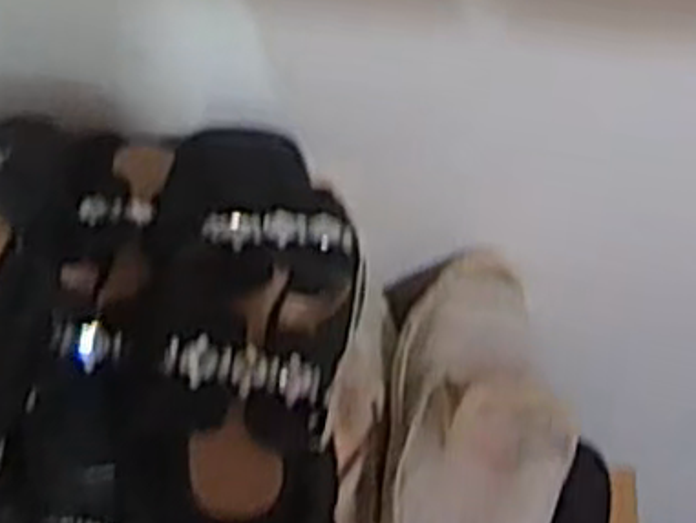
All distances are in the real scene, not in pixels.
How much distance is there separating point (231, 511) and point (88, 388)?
10.6cm

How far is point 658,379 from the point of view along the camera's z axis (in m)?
1.00

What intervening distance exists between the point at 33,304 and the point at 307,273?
0.474ft

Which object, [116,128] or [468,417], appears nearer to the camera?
[468,417]

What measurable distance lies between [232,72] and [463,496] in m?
0.29

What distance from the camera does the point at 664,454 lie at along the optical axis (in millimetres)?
1013

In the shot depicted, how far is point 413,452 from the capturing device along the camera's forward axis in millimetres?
665

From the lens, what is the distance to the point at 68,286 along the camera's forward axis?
66.3cm

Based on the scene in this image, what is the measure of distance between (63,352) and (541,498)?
0.860 ft

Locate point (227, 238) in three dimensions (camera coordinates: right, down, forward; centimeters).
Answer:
(-6.4, -1.2, 64.6)

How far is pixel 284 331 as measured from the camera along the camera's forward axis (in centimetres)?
66.2

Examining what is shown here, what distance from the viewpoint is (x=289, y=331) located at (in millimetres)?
663

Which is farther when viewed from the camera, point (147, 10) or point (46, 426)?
point (147, 10)

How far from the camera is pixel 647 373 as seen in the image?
1.00 m

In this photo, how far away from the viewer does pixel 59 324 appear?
645mm

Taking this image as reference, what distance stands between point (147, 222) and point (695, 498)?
1.858 ft

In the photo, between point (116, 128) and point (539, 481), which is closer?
point (539, 481)

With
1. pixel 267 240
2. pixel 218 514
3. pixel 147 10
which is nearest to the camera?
pixel 218 514

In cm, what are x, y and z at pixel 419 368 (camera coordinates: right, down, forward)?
(4.3, 6.4, 71.9)

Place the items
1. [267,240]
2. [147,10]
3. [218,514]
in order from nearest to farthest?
1. [218,514]
2. [267,240]
3. [147,10]

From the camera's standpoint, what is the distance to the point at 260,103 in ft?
2.46

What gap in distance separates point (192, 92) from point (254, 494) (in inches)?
10.56

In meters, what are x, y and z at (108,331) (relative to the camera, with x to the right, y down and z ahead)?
(-0.127, 0.037, 0.654)
